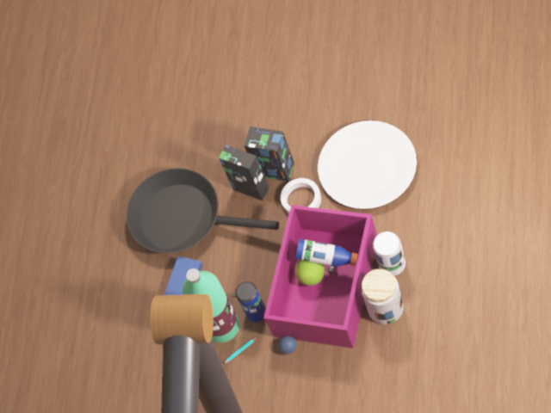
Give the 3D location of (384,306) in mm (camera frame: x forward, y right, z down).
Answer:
(3427, 253, 233)

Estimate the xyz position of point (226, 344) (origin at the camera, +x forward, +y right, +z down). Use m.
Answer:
(3.579, -0.118, 0.336)

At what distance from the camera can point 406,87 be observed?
149.99 inches

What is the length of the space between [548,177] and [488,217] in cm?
18.0

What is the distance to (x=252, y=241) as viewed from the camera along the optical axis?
369.2 centimetres

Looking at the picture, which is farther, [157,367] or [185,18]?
[185,18]

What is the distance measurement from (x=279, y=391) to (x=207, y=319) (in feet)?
2.344

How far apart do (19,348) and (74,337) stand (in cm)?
14.3

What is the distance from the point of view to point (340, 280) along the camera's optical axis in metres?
3.596

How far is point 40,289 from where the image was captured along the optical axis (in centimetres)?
374.0

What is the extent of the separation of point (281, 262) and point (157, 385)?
427 millimetres

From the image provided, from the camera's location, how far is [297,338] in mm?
3539

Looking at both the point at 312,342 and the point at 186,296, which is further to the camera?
the point at 312,342

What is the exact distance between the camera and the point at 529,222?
11.738 ft

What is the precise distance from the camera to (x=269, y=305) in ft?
11.395

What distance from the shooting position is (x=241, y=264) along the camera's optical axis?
366.8 centimetres

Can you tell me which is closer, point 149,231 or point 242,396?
point 242,396
